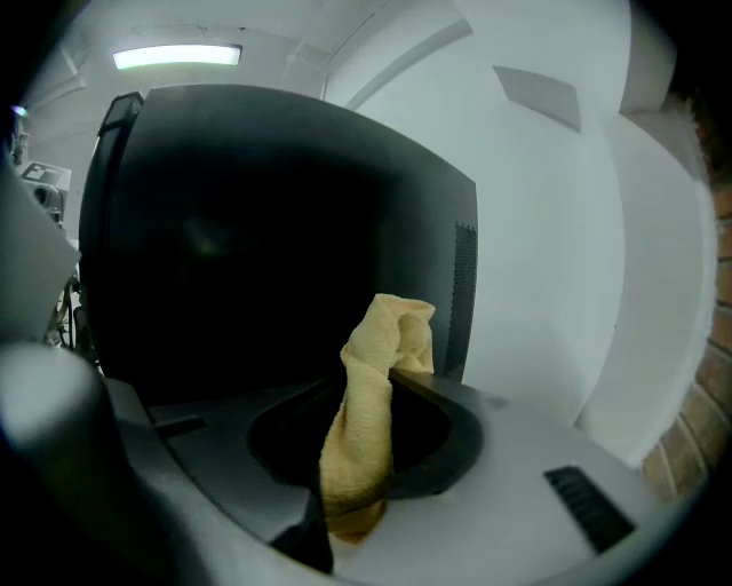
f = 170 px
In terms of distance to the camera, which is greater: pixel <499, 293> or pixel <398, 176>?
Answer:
pixel <499, 293>
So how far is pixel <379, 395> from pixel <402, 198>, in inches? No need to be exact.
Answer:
6
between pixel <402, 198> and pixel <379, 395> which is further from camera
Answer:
pixel <402, 198>
